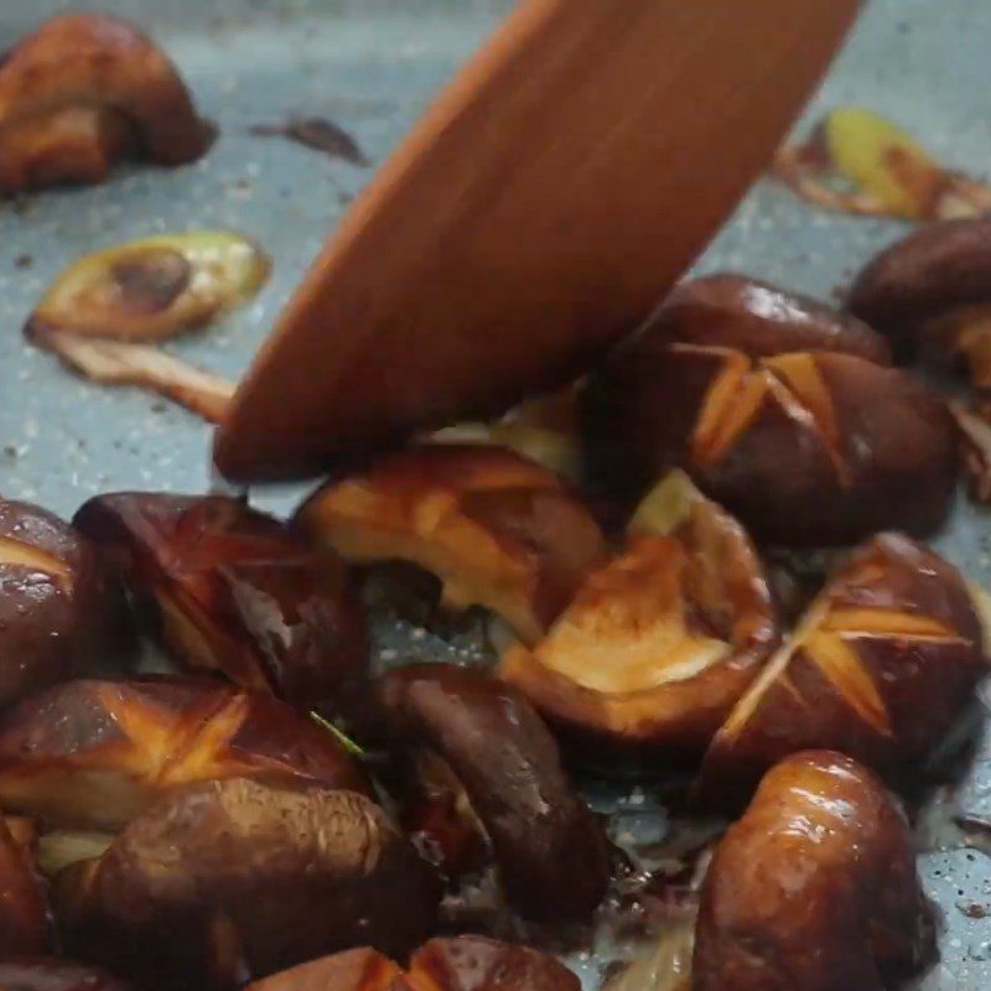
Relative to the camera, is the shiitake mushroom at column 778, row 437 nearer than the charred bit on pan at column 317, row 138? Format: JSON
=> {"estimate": true}
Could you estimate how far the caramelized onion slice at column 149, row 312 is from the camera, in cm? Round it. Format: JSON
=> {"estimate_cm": 32}
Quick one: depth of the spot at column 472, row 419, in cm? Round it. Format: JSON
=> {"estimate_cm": 30}
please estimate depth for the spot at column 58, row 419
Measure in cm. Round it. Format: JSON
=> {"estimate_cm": 31}
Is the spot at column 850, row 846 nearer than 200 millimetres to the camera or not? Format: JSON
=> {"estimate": false}
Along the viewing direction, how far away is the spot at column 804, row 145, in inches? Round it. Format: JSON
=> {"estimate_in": 14}
